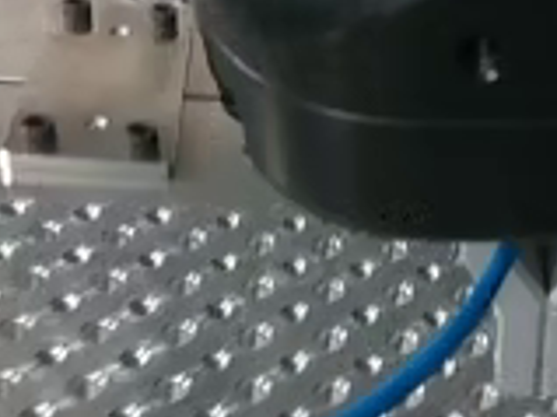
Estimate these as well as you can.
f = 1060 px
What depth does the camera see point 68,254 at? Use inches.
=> 12.4
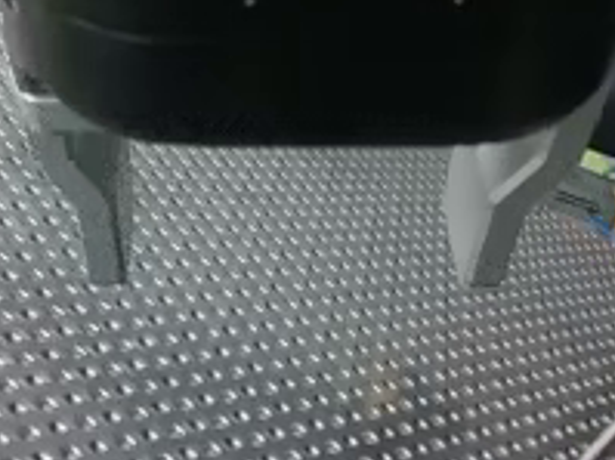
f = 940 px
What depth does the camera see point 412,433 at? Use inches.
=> 21.0
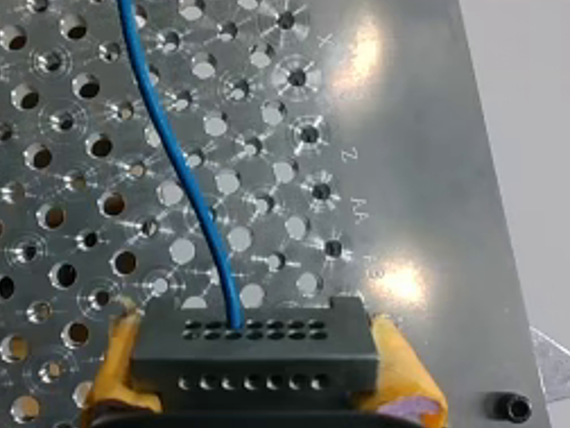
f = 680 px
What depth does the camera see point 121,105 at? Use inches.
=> 9.0
